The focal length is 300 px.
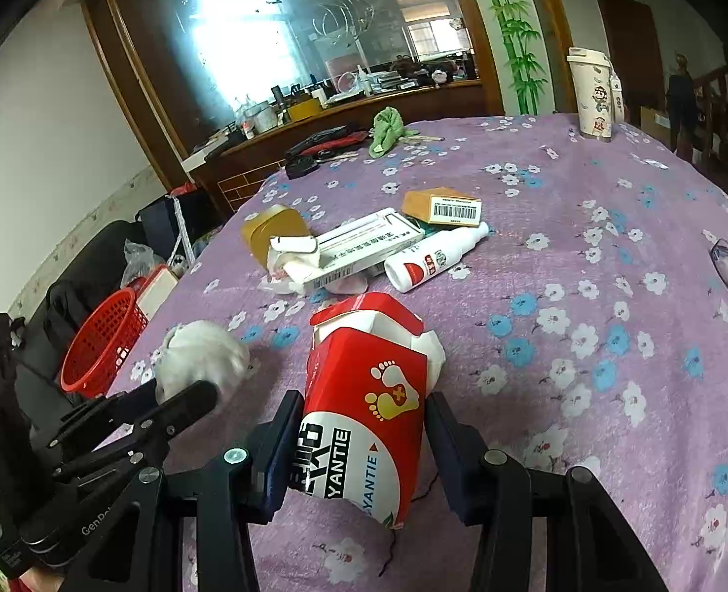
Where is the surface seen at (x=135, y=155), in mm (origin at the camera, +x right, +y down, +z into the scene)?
(-1297, -839, 1229)

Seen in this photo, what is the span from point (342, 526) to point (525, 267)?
0.227 meters

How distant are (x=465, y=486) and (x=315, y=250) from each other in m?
0.173

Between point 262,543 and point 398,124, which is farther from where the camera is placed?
point 398,124

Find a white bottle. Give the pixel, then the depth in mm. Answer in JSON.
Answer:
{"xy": [432, 263], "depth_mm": 230}

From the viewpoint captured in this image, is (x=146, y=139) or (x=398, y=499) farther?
(x=146, y=139)

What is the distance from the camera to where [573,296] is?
7.32 inches

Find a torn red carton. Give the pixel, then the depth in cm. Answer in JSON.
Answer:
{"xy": [368, 398], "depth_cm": 10.0}

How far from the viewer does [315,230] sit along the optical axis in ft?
1.229

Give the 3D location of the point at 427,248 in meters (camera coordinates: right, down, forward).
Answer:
(0.050, -0.037, 0.231)

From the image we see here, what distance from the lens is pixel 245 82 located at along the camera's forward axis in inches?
37.19

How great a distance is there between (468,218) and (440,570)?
0.810 feet

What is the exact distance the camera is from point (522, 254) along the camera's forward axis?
0.235m

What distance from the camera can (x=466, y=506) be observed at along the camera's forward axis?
5.8cm

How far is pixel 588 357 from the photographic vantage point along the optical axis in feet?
0.492

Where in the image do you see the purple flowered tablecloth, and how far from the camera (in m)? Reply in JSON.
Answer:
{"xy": [590, 374], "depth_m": 0.141}

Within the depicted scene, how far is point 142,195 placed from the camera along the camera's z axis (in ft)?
4.309

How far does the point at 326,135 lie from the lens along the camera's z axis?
1.994 ft

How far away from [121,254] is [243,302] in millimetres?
1197

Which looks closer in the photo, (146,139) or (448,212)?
(448,212)
